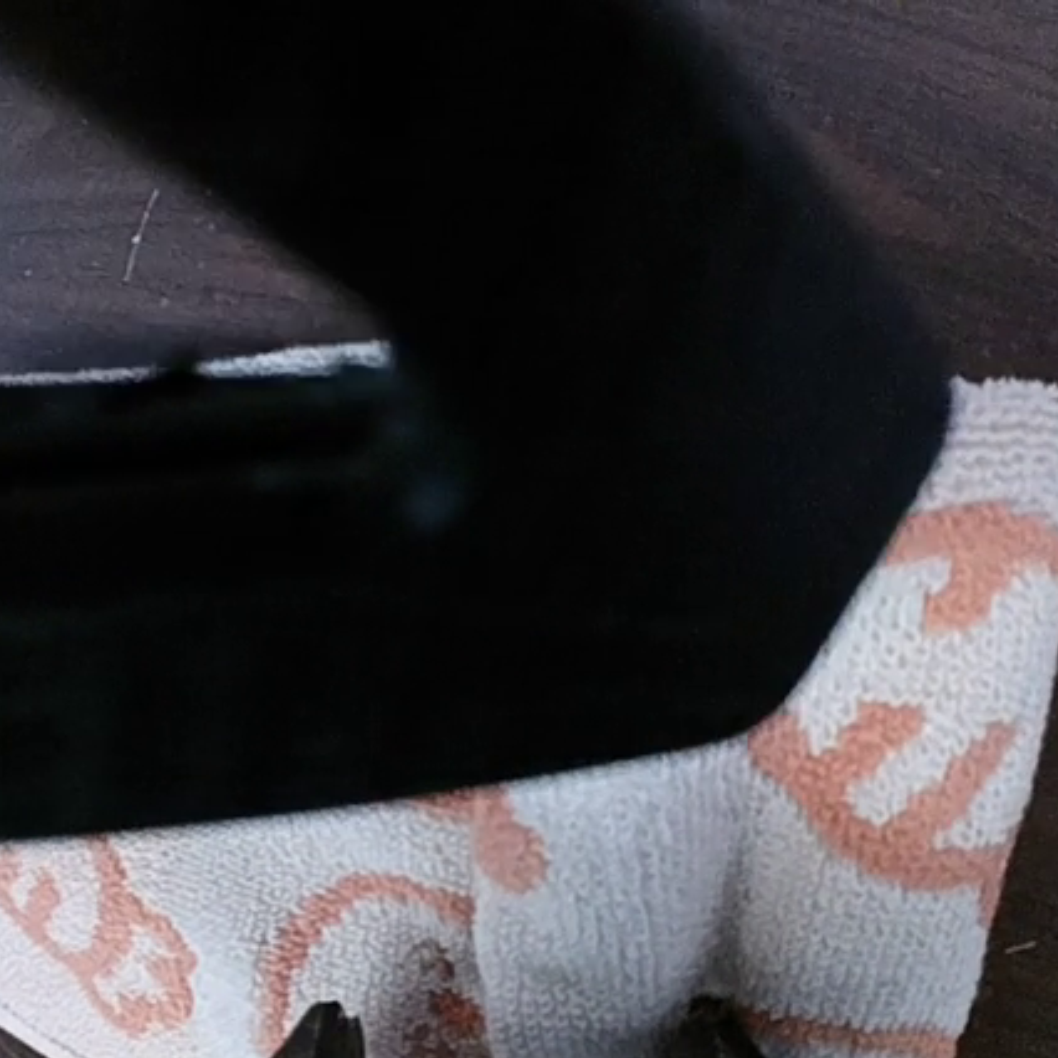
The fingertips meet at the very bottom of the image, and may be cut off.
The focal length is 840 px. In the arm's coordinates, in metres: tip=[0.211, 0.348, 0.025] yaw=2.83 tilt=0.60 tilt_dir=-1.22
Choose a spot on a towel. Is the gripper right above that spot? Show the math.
Towel: at (520, 932)
Spot straight below the gripper: (515, 1042)
Error right in the picture ≈ 0.005 m
Error up in the picture ≈ 0.020 m
Picture right, in the arm's axes = (cos(yaw), sin(yaw)) = (cos(2.83), sin(2.83)) = (-0.952, 0.307)
Picture up, in the arm's axes = (-sin(yaw), cos(yaw)) = (-0.307, -0.952)
Move = error right * picture right + error up * picture up = 0.005 * (-0.952, 0.307) + 0.020 * (-0.307, -0.952) = (-0.011, -0.018) m
Goal = tip + move = (0.211, 0.348) + (-0.011, -0.018) = (0.200, 0.330) m
Distance to move = sqrt((-0.011)^2 + (-0.018)^2) = 0.021 m
Lined up (within 0.02 m)? 0.021 >= 0.02, so no
